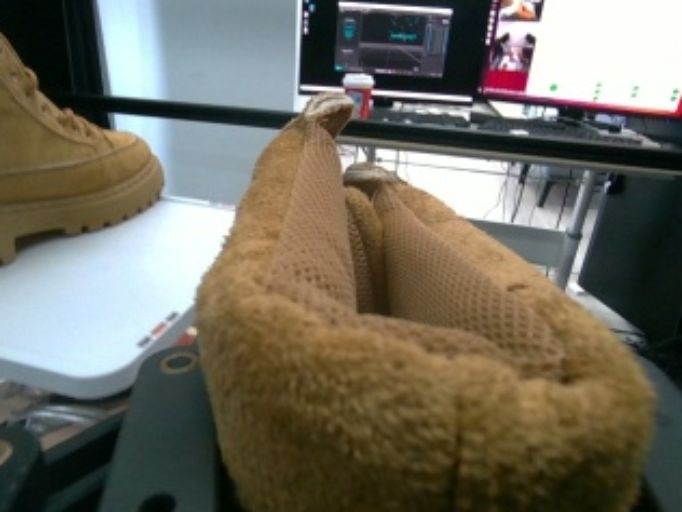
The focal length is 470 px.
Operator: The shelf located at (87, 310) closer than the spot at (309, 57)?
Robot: Yes
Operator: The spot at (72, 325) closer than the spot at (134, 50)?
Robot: Yes
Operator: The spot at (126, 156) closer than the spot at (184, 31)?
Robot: Yes
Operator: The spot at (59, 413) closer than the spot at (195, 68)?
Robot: Yes
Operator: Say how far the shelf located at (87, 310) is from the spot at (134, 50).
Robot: Around 64.8 inches
